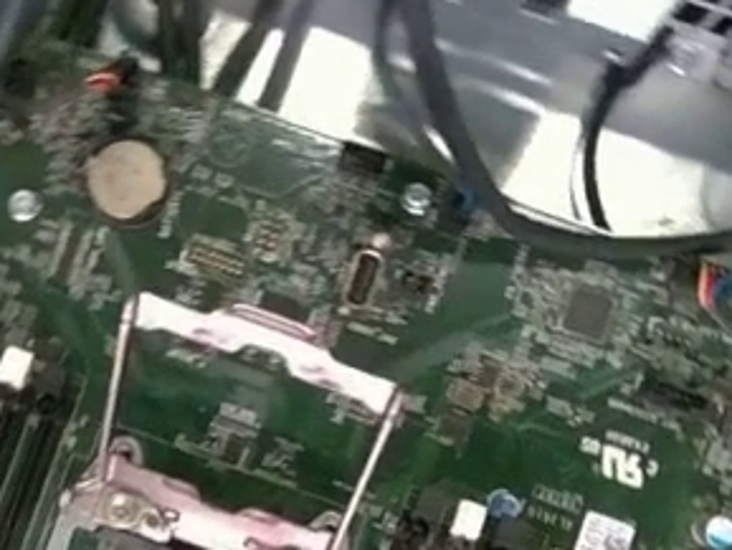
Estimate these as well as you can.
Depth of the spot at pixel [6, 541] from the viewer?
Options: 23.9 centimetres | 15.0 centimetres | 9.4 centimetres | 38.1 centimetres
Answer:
23.9 centimetres
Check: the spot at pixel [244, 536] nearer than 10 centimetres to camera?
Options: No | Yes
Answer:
No
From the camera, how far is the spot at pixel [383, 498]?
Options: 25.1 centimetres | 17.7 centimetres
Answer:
25.1 centimetres
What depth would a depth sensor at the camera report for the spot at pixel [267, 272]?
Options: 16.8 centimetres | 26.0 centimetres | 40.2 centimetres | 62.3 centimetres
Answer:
26.0 centimetres
